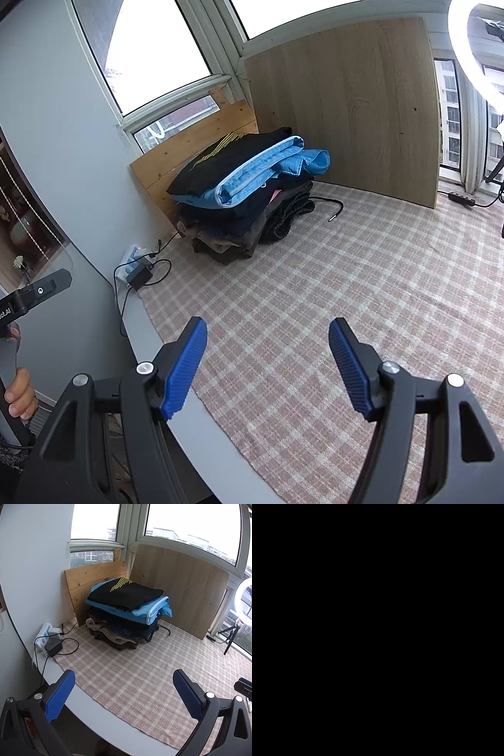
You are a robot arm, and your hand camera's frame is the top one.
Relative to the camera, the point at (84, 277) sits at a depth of 58.0 cm.
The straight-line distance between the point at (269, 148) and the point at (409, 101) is 29.1 cm.
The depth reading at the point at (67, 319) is 52.2 cm.
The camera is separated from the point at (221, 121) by 65.9 cm.
